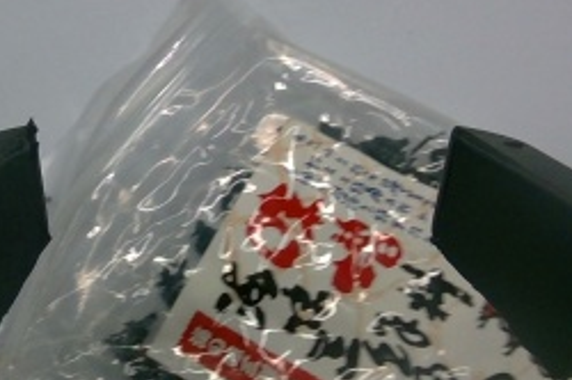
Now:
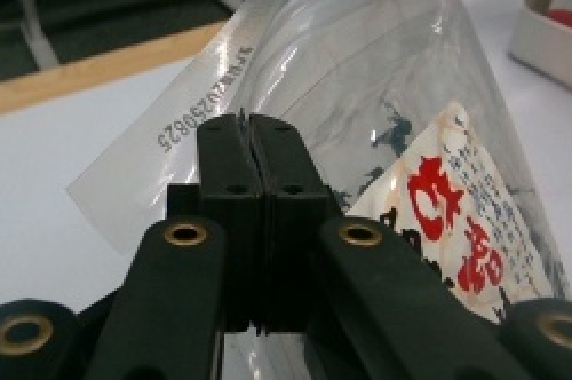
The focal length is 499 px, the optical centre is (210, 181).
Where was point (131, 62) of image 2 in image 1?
out of view
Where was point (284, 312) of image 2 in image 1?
on the gripper
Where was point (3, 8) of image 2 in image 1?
out of view
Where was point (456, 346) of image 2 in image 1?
on the gripper
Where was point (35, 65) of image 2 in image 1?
out of view
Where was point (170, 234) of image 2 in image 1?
on the gripper
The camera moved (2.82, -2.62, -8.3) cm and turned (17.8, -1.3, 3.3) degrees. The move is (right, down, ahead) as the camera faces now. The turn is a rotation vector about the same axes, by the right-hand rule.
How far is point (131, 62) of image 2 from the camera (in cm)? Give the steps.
Same point in image 1: out of view, so can't triangulate
Depth by eye ≈ 48.1 cm
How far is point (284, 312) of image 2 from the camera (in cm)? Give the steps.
Same point in image 1: it moves with the camera, so can't triangulate
Depth by eye ≈ 9.2 cm
